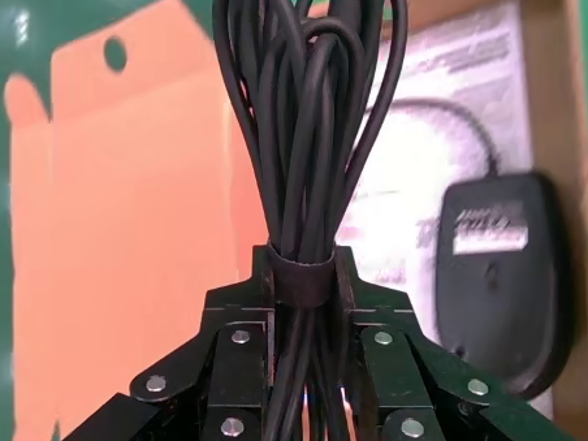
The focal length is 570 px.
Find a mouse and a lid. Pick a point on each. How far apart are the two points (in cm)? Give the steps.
Mouse: pixel (500, 288), depth ~ 26.0 cm
Lid: pixel (108, 223), depth ~ 42.9 cm
Offset across the image ~ 23.2 cm
Depth offset = 42.9 - 26.0 = 16.9 cm
Total distance = sqrt(offset across the image**2 + depth offset**2) = sqrt(23.2**2 + 16.9**2) = 28.7 cm
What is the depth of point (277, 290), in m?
0.151
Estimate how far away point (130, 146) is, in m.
0.415
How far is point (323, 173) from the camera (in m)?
0.139
